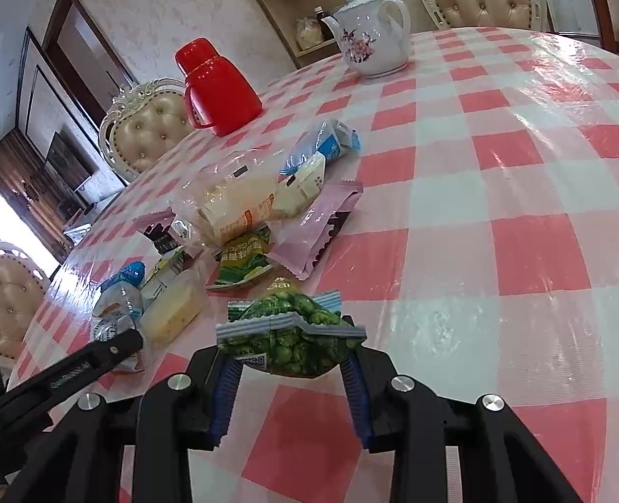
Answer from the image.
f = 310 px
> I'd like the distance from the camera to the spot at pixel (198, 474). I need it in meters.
0.129m
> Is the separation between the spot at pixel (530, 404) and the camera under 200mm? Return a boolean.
true
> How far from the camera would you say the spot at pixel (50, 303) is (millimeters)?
477mm
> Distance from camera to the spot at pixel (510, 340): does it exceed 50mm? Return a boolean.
true
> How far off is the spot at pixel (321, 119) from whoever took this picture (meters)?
0.432m
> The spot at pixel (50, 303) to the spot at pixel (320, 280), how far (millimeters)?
635mm
